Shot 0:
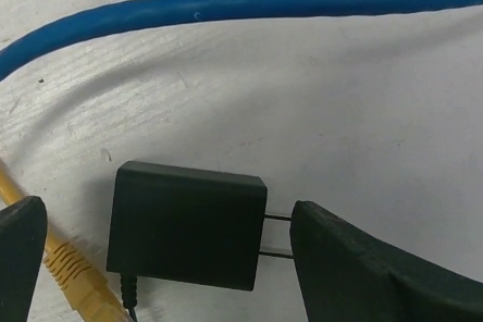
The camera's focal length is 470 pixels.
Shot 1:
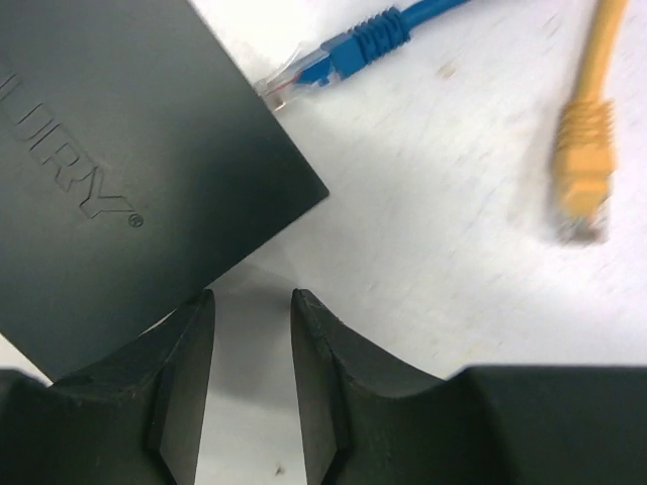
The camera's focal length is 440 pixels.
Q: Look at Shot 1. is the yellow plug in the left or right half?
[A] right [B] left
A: A
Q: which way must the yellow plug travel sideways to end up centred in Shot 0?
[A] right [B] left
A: A
